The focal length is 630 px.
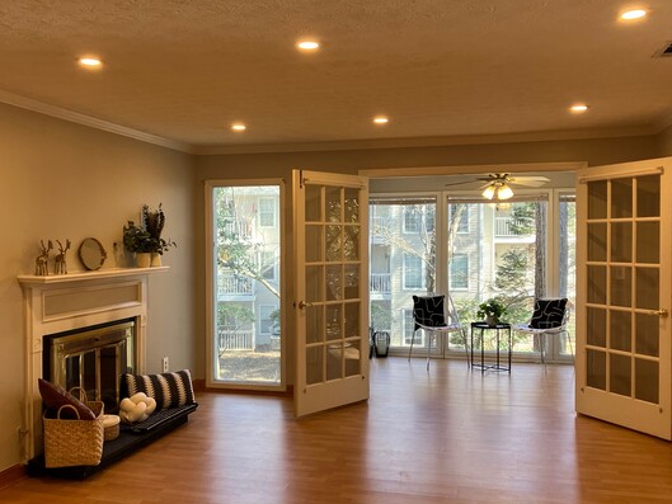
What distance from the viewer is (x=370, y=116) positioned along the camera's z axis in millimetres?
4585

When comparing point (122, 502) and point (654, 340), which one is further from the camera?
point (654, 340)

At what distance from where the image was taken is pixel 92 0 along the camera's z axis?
2312 mm

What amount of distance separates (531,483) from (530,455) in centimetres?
52

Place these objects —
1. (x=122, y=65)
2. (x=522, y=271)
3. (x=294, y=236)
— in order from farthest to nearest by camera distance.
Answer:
(x=522, y=271) → (x=294, y=236) → (x=122, y=65)

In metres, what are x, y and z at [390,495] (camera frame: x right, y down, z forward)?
(0.31, 1.38, 3.53)

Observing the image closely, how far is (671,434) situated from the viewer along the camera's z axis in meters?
4.44

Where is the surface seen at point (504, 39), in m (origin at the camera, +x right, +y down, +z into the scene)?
(0.75, -0.95, 2.83)

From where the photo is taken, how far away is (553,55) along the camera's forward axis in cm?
308

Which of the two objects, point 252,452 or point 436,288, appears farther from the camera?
point 436,288

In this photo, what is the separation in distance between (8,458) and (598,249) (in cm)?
445

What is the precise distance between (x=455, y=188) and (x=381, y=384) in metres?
2.86

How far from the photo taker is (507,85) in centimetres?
369

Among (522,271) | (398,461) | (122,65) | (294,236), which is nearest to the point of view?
(122,65)

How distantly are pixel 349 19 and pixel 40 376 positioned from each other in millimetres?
2960

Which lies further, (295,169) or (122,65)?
(295,169)

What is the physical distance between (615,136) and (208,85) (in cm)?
348

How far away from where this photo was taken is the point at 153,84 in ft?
11.7

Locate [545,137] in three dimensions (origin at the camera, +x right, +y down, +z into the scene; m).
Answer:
(1.78, -0.97, 5.38)

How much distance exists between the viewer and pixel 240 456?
13.8 feet

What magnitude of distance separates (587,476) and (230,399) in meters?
3.19

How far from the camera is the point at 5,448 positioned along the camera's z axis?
147 inches

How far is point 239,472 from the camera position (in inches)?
153
